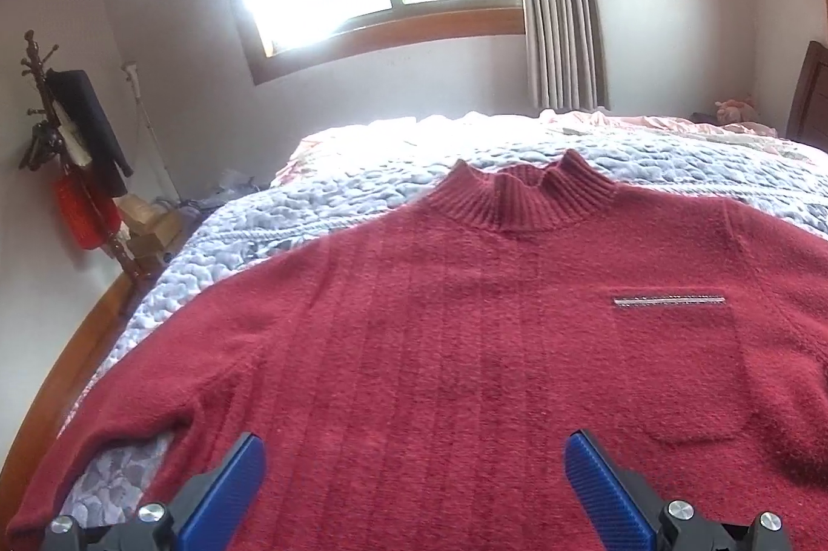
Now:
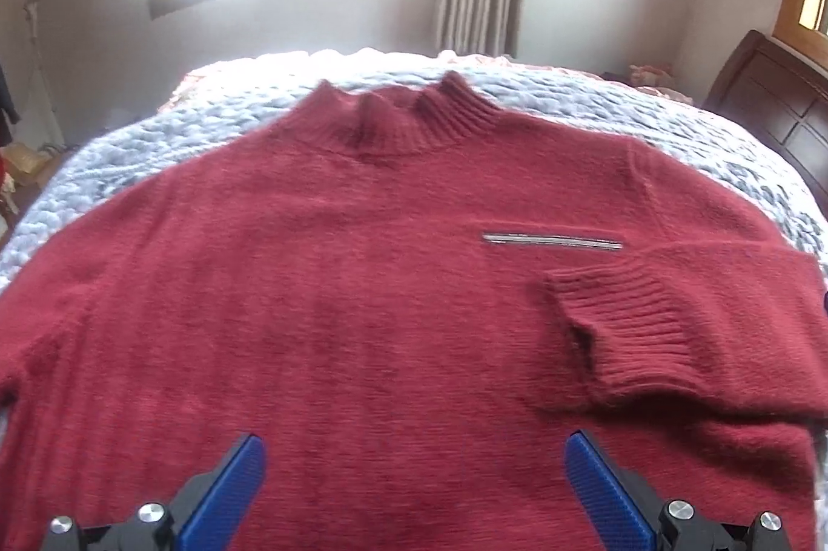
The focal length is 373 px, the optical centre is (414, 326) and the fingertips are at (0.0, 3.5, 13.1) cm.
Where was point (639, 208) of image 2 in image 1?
[736, 264]
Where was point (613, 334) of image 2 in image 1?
[720, 377]
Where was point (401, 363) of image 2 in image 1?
[554, 407]
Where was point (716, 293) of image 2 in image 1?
[803, 332]
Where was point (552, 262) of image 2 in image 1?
[669, 320]
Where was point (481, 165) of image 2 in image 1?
[605, 237]
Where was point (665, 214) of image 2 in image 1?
[758, 267]
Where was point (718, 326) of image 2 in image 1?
[805, 361]
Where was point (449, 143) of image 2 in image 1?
[576, 219]
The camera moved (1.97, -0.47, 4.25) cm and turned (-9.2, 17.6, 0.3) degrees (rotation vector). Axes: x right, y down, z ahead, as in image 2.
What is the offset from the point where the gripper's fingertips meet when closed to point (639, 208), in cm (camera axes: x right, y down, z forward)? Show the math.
In image 1: (736, 264)
Lens distortion: too large to triangulate
Depth by eye: about 20.3 cm
Right of the camera: about 14.8 cm
Down from the camera: about -7.8 cm
From the fingertips = (right, down, depth) - fingertips = (14.8, -7.8, 20.3) - (0.0, 3.5, 13.1) = (14.8, -11.3, 7.2) cm
If I closed now, would that point be between the fingertips? no
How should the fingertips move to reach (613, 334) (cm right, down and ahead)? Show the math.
In image 1: (720, 377)
Lens distortion: too large to triangulate
Depth by eye: about 16.4 cm
Right of the camera: about 9.8 cm
Down from the camera: about 0.4 cm
From the fingertips = (right, down, depth) - fingertips = (9.8, 0.4, 16.4) - (0.0, 3.5, 13.1) = (9.8, -3.1, 3.3) cm
If I closed now, would that point be between the fingertips? no
